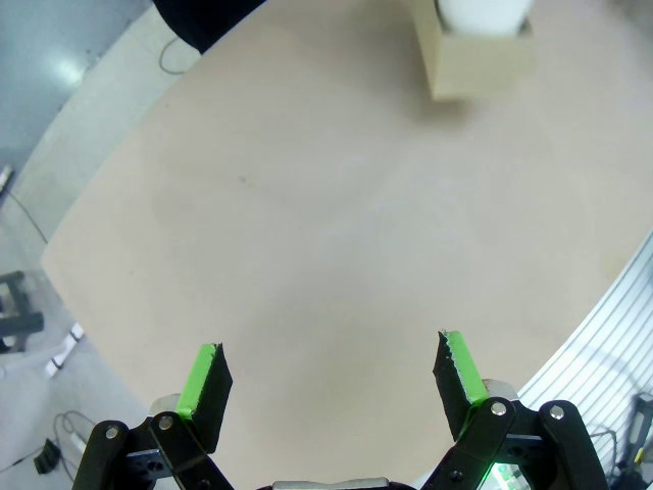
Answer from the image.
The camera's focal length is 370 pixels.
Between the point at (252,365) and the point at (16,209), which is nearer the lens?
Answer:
point at (252,365)
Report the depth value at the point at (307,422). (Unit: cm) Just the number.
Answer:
43.1
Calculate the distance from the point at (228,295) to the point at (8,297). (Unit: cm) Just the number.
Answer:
177.8
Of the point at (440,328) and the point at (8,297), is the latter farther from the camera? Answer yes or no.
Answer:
yes
